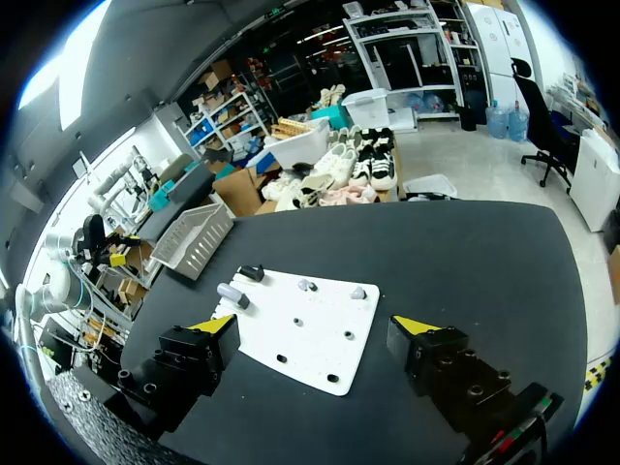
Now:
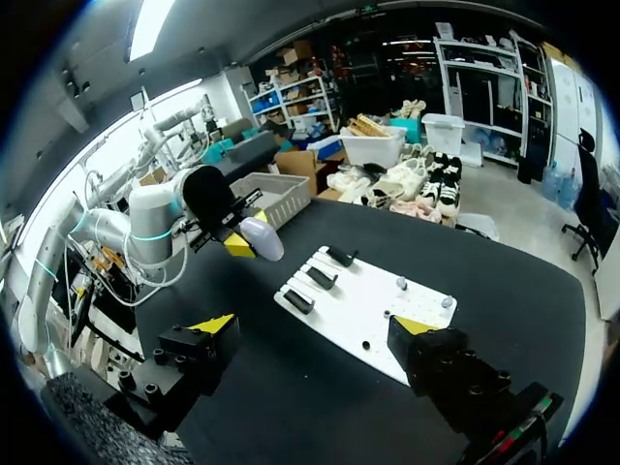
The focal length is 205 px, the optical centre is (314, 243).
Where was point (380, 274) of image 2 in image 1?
[289, 280]
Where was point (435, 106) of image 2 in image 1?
[362, 86]
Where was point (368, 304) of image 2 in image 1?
[280, 315]
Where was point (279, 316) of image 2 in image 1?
hidden
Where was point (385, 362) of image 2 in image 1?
[304, 373]
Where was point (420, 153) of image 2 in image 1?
[348, 136]
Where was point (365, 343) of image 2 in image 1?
[280, 356]
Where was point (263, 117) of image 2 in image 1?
[202, 147]
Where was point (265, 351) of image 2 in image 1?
hidden
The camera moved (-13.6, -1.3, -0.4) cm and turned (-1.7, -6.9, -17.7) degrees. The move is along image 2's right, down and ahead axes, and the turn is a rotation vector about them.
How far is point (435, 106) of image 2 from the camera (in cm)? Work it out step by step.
Match in image 1: (362, 86)
Lens distortion: too large to triangulate
Depth by eye ~ 227.1 cm
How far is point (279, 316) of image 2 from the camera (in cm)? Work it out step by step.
Match in image 1: hidden, so can't triangulate
Depth by eye ~ 35.7 cm
